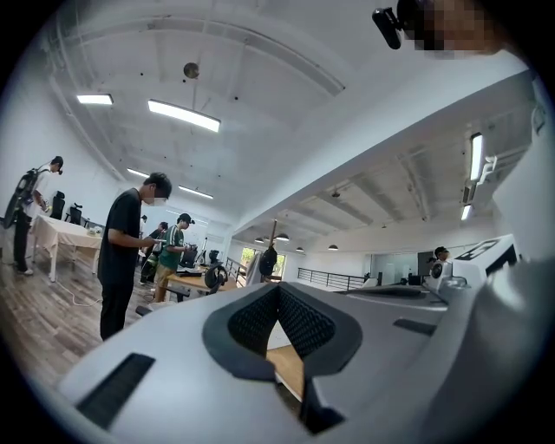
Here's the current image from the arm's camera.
Who is nearer to the camera, point column 185, row 275 or point column 263, row 169? Tell me briefly.
Answer: Point column 185, row 275 sits closer.
Who is nearer to the camera, point column 259, row 139 or point column 221, row 174? Tell me briefly.
Answer: Point column 259, row 139 sits closer.
Who is nearer to the camera, point column 296, row 106 or point column 287, row 304? Tell me briefly.
Answer: Point column 287, row 304 sits closer.
